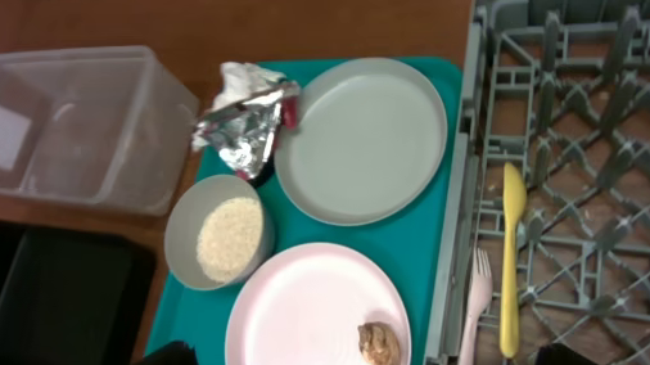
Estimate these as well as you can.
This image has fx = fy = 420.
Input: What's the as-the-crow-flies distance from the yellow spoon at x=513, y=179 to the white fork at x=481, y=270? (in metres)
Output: That's roughly 0.081 metres.
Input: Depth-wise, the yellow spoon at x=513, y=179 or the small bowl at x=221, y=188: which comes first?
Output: The yellow spoon, it seems.
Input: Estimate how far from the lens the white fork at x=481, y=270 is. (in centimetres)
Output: 34.2 centimetres from the camera.
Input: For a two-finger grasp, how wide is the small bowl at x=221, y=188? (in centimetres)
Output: Close to 11.8 centimetres.
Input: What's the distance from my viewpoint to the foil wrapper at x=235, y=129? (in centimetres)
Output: 45.7 centimetres from the camera.
